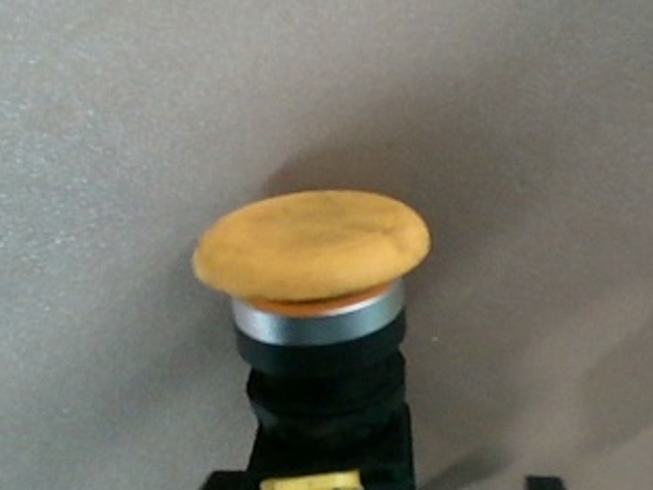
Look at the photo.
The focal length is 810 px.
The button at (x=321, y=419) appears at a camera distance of 130 millimeters.
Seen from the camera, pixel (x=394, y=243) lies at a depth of 124 millimeters.
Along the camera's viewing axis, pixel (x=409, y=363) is 164 millimeters out.
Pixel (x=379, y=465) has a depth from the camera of 130 millimeters.
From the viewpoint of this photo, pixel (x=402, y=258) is 124 millimeters away.
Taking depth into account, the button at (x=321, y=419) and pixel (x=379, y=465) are 12 millimeters apart.
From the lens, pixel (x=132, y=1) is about 142 millimeters away.
